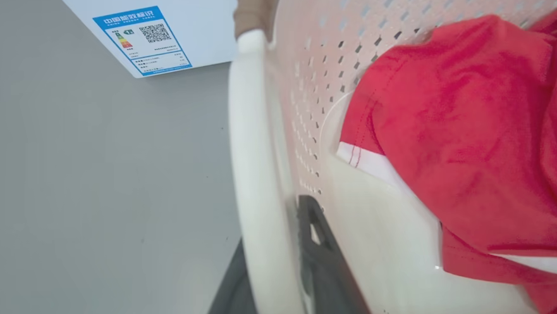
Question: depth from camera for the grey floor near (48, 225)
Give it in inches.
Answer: 15.8 inches

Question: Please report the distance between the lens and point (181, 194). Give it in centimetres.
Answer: 39.6 centimetres

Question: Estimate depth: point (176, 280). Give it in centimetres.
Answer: 37.1 centimetres

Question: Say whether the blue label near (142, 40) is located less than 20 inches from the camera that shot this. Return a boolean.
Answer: true

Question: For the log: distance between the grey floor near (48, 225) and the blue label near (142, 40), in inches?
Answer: 10.4 inches

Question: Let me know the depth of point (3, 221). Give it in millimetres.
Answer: 409 millimetres

